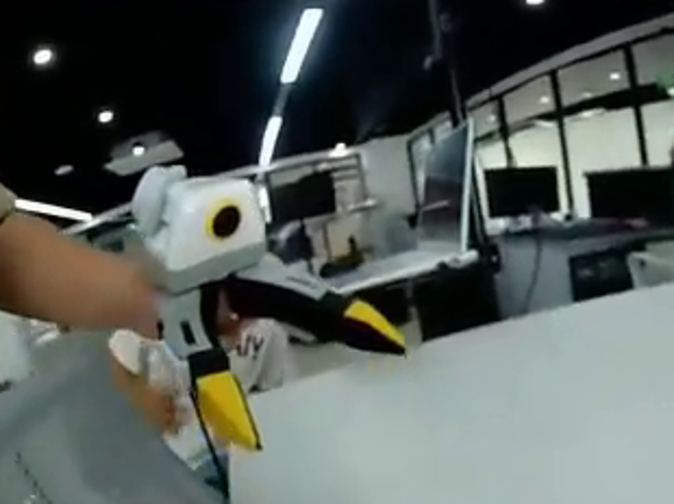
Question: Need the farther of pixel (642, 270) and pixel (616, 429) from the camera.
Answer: pixel (642, 270)

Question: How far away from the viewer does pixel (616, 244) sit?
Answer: 189 cm

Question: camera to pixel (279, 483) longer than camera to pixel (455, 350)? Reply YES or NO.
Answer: NO

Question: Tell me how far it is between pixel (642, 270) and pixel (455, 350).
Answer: 137 cm

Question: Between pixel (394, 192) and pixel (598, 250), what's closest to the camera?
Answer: pixel (598, 250)

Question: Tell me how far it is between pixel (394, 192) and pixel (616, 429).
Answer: 462 cm

